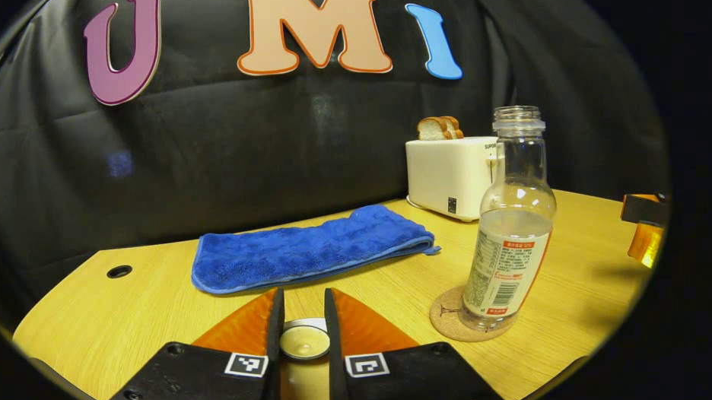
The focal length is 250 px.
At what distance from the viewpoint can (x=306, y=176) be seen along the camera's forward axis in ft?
1.523

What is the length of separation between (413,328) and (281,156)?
381mm

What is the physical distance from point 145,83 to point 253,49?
0.668 feet

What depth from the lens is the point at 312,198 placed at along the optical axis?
0.487 m

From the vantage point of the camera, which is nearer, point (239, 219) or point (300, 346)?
point (300, 346)

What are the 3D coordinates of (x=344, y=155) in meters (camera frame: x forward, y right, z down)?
(0.482, -0.022, -0.101)

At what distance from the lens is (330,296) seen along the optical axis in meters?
0.144

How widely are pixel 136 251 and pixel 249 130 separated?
380mm

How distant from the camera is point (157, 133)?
31.0 cm

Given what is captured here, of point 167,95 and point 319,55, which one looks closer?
point 167,95

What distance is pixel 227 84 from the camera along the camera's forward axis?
0.337 m

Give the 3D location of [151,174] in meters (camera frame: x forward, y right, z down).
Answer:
(0.328, -0.370, -0.050)

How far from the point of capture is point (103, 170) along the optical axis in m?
0.270

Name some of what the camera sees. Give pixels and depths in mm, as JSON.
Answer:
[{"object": "teacup lid", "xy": [304, 341], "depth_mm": 106}, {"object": "folded blue towel", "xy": [306, 248], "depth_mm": 298}, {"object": "bottle", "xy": [510, 229], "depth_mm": 136}]

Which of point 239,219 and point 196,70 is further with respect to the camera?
point 239,219

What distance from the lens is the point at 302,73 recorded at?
0.389m

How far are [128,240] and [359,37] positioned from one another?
702mm

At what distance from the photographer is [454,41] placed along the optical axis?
21.12 inches
